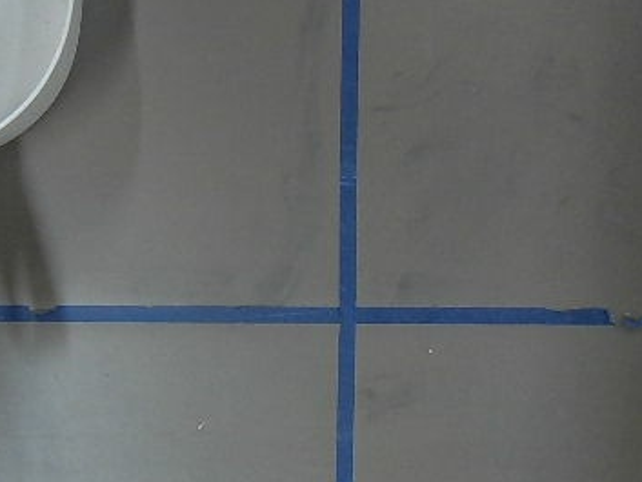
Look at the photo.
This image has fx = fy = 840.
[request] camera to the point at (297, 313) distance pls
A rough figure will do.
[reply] roughly 0.50 metres
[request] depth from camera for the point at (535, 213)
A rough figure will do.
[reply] roughly 0.50 metres
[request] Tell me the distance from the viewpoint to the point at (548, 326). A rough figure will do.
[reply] roughly 0.50 metres
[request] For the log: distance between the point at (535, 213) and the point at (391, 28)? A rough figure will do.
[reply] roughly 0.13 metres
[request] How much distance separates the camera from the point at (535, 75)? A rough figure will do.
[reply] roughly 0.50 metres
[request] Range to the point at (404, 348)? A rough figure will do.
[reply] roughly 0.50 metres
